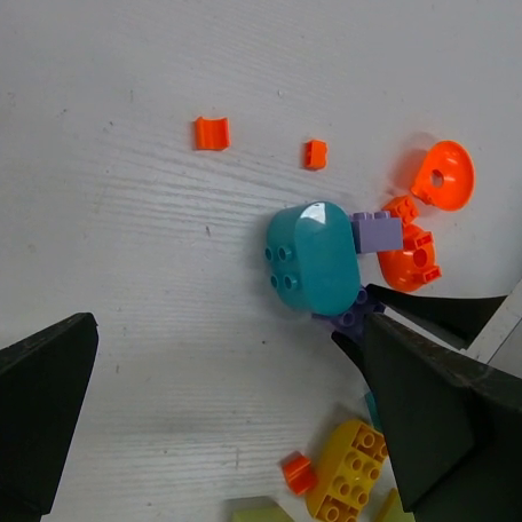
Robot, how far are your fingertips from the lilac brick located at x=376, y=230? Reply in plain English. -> My estimate: 143 millimeters.
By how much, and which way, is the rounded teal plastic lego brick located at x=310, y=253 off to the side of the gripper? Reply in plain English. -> 42 millimeters to the right to line up with the rounded teal plastic lego brick located at x=310, y=253.
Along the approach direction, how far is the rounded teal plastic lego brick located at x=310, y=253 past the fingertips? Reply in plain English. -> 78 millimeters more.
